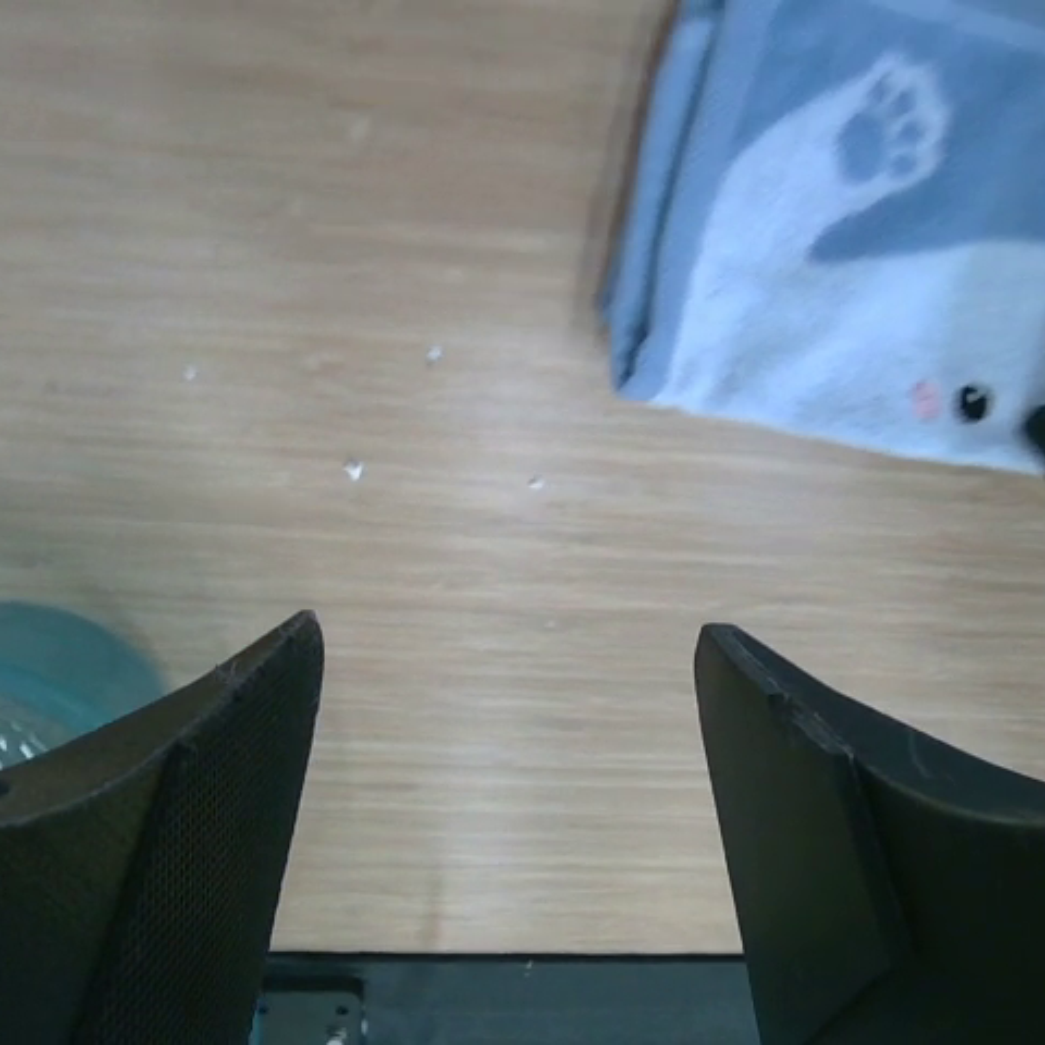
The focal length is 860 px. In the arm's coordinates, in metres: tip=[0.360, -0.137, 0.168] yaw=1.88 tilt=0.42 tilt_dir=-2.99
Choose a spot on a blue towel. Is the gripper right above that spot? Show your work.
Blue towel: pixel (921, 218)
Going straight down, the gripper lands at: (487, 372)
Gap right in the picture: about 0.134 m
Gap up in the picture: about 0.053 m
Picture right, in the arm's axes = (cos(yaw), sin(yaw)) = (cos(1.88), sin(1.88)) = (-0.304, 0.953)
Picture up, in the arm's axes = (-sin(yaw), cos(yaw)) = (-0.953, -0.304)
Move = gap right * picture right + gap up * picture up = 0.134 * (-0.304, 0.953) + 0.053 * (-0.953, -0.304) = (-0.091, 0.112) m
New position = tip + move = (0.360, -0.137) + (-0.091, 0.112) = (0.269, -0.025) m
Length of the move = sqrt((-0.091)^2 + 0.112^2) = 0.144 m
Lined up (within 0.02 m)? 0.144 >= 0.02, so no
